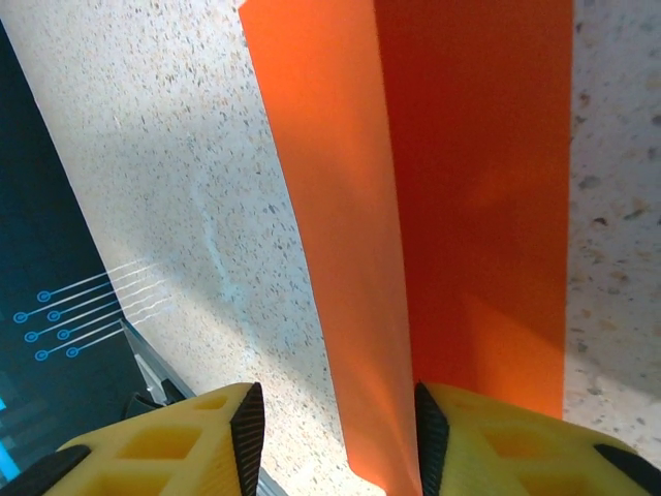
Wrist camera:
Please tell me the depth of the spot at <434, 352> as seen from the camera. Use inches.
4.8 inches
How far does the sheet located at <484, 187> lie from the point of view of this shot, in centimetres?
9.3 centimetres
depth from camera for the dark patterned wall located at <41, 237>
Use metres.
0.623 metres
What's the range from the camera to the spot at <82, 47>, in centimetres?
29.0 centimetres
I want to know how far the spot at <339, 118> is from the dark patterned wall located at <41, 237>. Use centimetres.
68.0 centimetres
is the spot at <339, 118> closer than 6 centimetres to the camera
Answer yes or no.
no
